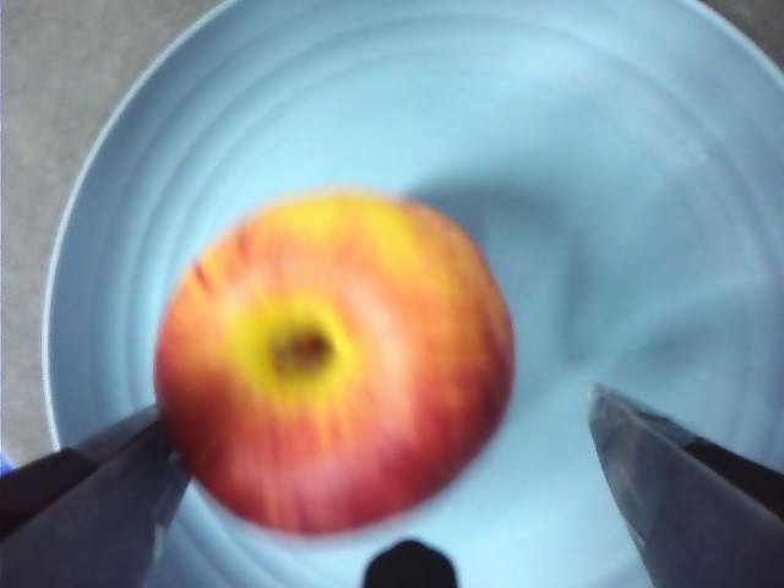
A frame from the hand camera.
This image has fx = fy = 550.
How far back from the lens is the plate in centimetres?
Around 14.4 cm.
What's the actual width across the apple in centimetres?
About 6.2 cm, judging by the image.
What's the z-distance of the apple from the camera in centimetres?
About 9.0 cm from the camera.
